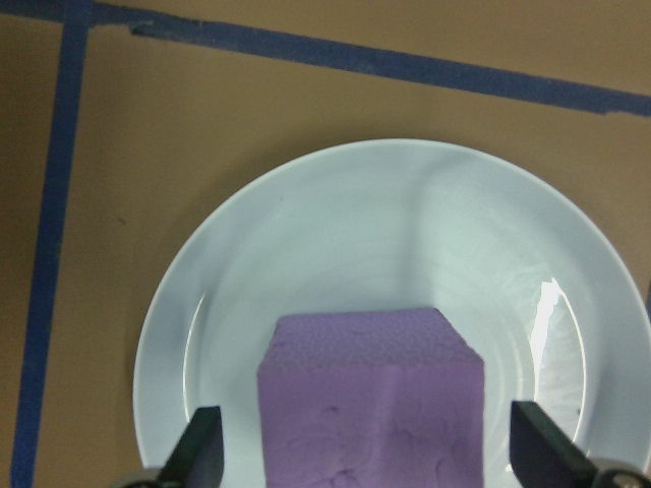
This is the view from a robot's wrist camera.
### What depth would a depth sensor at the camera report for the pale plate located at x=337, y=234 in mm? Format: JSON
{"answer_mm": 192}

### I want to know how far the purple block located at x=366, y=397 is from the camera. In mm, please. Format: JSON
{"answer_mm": 144}

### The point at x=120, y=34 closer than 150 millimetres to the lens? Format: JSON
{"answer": false}

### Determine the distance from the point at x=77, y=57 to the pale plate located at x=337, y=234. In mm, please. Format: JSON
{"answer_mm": 126}

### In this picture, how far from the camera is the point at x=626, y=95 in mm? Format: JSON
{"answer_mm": 191}

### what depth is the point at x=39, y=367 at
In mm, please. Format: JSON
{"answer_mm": 198}

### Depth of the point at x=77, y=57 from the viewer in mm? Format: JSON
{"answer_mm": 188}

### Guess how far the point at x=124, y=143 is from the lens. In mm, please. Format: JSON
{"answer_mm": 191}

